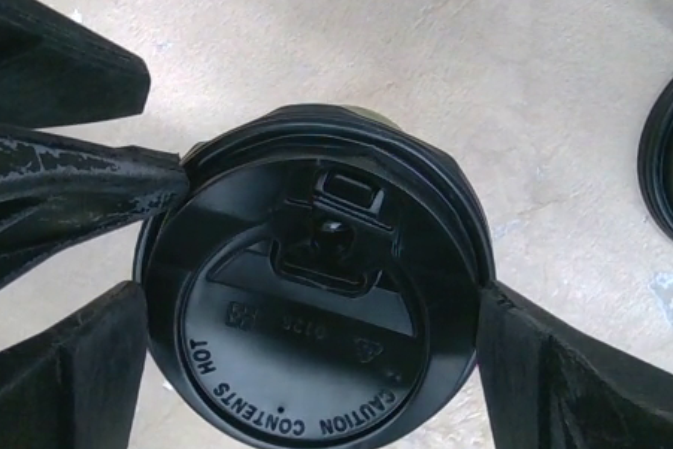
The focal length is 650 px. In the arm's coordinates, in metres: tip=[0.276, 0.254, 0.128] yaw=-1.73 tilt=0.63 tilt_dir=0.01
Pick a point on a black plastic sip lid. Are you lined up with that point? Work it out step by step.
Black plastic sip lid: at (312, 270)
Going straight down, the gripper lands at: (310, 294)
Offset right in the picture ≈ 0.001 m
Offset up in the picture ≈ 0.006 m
Picture right, in the arm's axes = (cos(yaw), sin(yaw)) = (cos(-1.73), sin(-1.73)) = (-0.159, -0.987)
Picture up, in the arm's axes = (-sin(yaw), cos(yaw)) = (0.987, -0.159)
Move = offset right × picture right + offset up × picture up = 0.001 × (-0.159, -0.987) + 0.006 × (0.987, -0.159) = (0.006, -0.002) m
Goal = tip + move = (0.276, 0.254) + (0.006, -0.002) = (0.282, 0.252) m
Length of the move = √(0.006² + (-0.002)²) = 0.006 m
Lined up (within 0.02 m)? 0.006 < 0.02, so yes
